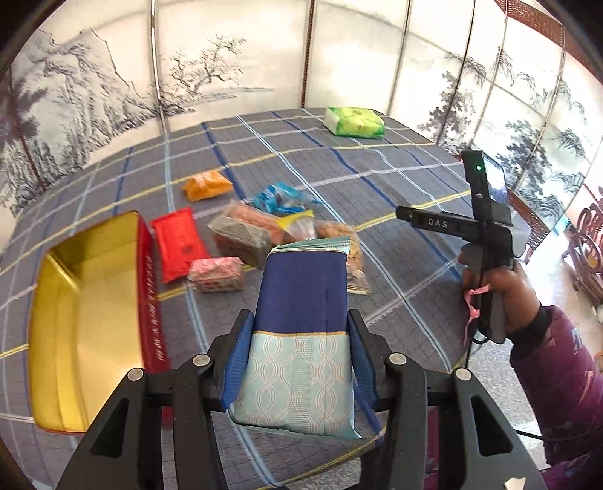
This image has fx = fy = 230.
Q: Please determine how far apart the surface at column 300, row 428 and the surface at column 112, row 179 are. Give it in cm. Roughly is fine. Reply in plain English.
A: As the crow flies, the surface at column 300, row 428 to the surface at column 112, row 179 is 54 cm.
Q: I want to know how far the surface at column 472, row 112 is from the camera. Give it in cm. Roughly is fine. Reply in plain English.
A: The range from the camera to the surface at column 472, row 112 is 106 cm.
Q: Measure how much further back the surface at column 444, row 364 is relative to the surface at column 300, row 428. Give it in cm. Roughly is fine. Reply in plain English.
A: The depth gap between the surface at column 300, row 428 and the farther surface at column 444, row 364 is 12 cm.
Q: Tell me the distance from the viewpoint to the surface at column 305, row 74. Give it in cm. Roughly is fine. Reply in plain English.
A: Looking through the camera, the surface at column 305, row 74 is about 63 cm away.
